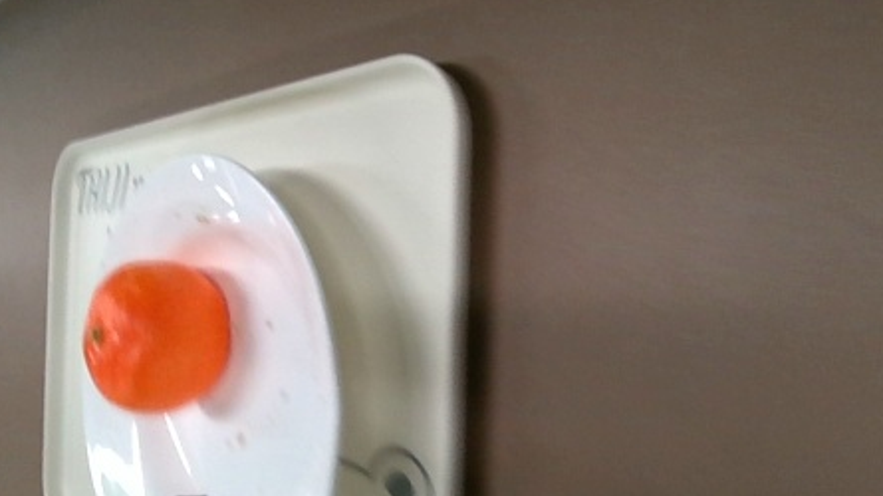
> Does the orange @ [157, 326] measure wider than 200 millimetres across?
No.
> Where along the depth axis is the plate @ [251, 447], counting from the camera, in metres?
0.369
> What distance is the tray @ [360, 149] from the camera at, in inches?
12.8
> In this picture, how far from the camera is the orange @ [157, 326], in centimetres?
35.1
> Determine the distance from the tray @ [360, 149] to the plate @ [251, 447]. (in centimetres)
15.3
